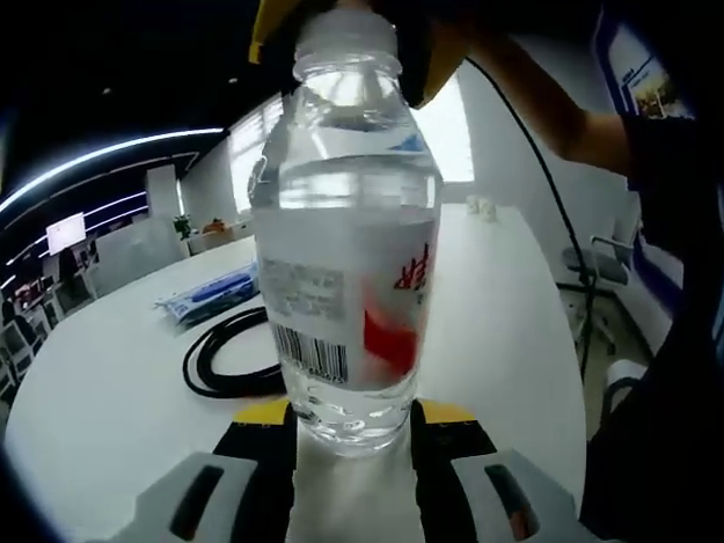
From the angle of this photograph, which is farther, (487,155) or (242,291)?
(487,155)

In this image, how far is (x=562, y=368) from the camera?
12.2cm

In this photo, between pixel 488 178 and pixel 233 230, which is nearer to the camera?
pixel 488 178

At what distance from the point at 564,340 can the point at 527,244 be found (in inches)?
14.16

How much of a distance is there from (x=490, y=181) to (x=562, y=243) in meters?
0.883

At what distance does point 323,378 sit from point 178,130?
4.640m

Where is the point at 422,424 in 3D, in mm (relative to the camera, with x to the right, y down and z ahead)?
(23, 57, 77)

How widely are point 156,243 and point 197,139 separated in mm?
4660

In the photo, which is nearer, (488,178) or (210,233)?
(488,178)

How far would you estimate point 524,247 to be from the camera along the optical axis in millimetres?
415

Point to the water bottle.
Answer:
[346, 226]

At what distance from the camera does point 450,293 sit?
26.6 cm

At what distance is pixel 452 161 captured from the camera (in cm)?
204.3

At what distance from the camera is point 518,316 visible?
19.7cm

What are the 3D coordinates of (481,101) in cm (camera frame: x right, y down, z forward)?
(108.4, -158.6, 164.9)

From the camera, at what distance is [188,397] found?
0.446 feet

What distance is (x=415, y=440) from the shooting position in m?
0.081

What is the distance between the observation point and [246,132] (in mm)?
3440
